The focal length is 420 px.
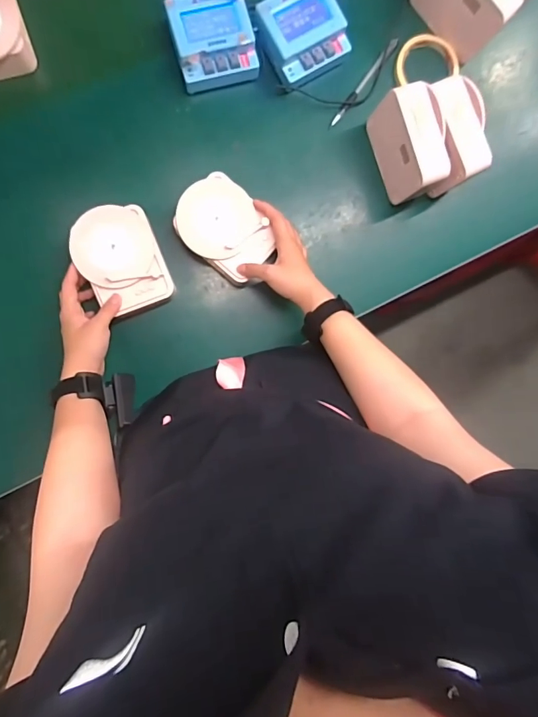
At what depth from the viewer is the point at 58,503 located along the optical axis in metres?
0.40

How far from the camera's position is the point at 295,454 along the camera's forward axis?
280mm

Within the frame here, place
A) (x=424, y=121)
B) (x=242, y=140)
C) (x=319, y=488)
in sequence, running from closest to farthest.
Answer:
1. (x=319, y=488)
2. (x=424, y=121)
3. (x=242, y=140)

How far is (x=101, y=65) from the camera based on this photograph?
1.900ft

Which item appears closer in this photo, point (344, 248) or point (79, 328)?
point (79, 328)

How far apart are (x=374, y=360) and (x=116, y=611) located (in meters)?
0.34

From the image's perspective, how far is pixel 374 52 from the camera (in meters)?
0.60

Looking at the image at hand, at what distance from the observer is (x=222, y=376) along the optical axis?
1.413 feet

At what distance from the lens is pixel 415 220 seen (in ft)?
2.12

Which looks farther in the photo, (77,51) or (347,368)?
(77,51)

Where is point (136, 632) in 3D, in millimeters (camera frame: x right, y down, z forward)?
(-65, 135, 208)

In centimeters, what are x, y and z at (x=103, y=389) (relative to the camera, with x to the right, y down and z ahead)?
(-20.3, 3.8, 51.8)

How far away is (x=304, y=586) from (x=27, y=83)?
699 millimetres

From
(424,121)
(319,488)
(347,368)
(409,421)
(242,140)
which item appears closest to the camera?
(319,488)

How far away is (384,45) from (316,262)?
0.32 m

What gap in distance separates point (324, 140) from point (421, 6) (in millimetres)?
223

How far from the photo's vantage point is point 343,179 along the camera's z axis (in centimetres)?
62.2

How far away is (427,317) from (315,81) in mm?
1055

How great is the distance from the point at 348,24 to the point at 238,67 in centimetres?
17.0

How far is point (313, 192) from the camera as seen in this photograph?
0.61 m

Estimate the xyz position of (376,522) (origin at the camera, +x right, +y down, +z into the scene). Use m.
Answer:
(0.058, 0.088, 0.226)

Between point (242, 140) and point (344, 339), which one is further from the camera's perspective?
point (242, 140)

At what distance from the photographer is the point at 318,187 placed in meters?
0.61
